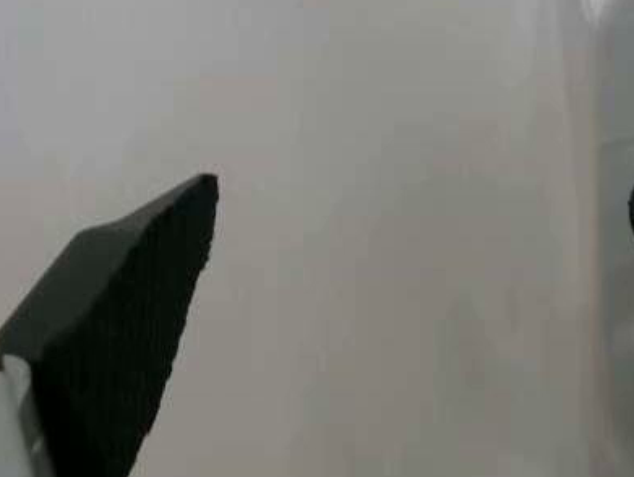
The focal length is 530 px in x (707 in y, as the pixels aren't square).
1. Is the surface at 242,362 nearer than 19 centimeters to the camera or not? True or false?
False.
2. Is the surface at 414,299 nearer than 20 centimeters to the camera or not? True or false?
False.
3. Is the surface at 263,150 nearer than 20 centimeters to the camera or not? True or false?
False.
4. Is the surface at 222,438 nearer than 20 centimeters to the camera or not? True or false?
False.
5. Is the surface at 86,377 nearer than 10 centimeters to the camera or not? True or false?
True.
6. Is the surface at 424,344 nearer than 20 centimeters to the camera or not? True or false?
False.
